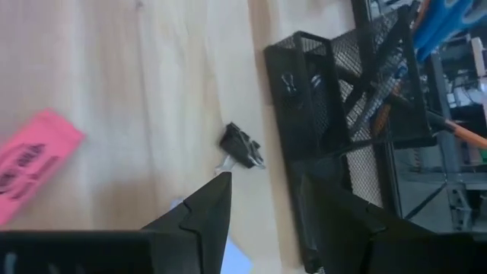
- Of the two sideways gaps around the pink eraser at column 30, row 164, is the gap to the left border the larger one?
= no
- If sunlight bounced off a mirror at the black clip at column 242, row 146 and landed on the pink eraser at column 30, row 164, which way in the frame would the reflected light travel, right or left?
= left
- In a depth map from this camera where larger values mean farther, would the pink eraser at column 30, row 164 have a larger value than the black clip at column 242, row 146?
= no
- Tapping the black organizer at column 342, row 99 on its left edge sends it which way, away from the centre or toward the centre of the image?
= away from the centre
